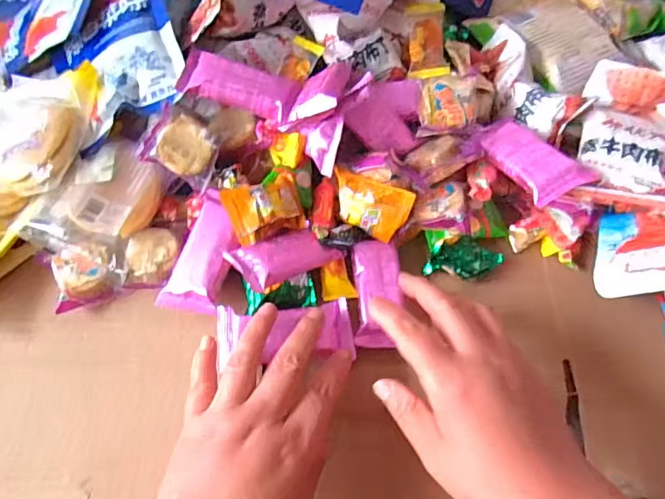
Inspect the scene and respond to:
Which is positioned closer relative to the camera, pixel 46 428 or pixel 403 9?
pixel 46 428

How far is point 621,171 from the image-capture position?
0.358 meters

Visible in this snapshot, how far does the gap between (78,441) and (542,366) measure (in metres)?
0.345

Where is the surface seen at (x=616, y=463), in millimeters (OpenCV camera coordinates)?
(200, 151, 357)

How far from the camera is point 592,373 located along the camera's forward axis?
372 millimetres

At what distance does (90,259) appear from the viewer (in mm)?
354

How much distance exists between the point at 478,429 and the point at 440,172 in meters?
0.186

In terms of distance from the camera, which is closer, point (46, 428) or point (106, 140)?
point (46, 428)

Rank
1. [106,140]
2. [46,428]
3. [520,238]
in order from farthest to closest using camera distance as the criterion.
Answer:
[520,238] > [106,140] > [46,428]

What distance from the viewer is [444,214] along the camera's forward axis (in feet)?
1.222

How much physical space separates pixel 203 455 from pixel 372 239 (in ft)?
0.647

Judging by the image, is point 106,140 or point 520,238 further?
point 520,238

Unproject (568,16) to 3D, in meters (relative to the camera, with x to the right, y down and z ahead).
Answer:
(0.219, -0.218, 0.469)

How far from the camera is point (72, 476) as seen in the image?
1.107 feet

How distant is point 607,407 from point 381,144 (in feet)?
0.837

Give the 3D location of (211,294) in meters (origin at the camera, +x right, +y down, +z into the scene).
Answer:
(-0.088, 0.032, 0.348)

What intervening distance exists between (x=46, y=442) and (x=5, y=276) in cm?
13.1

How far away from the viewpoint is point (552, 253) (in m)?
0.411

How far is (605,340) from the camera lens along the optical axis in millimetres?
379

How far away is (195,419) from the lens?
0.991 feet

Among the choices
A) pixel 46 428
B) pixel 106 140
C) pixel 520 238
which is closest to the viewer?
pixel 46 428

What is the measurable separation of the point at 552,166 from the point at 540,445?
0.193m

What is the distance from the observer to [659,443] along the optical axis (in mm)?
364
